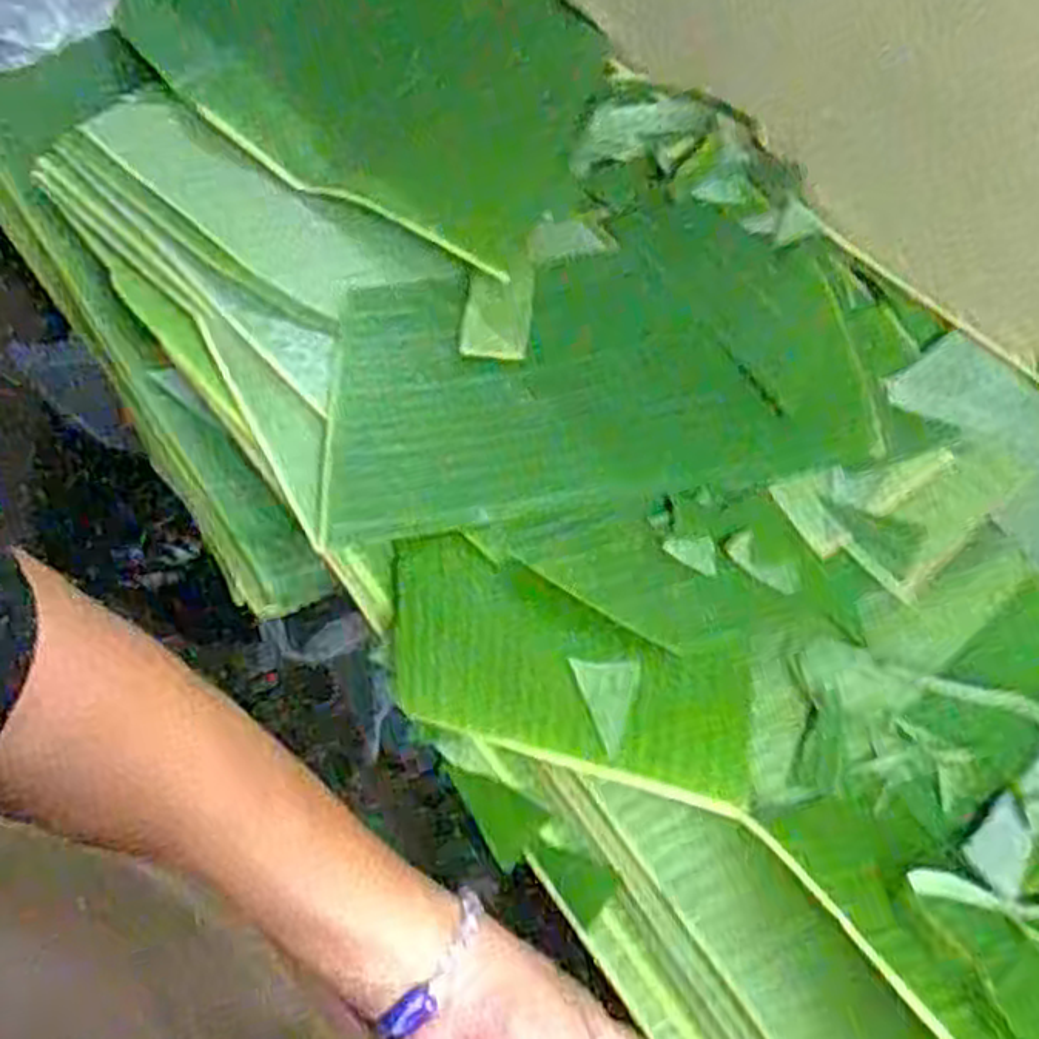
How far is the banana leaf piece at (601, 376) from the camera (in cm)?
61.5
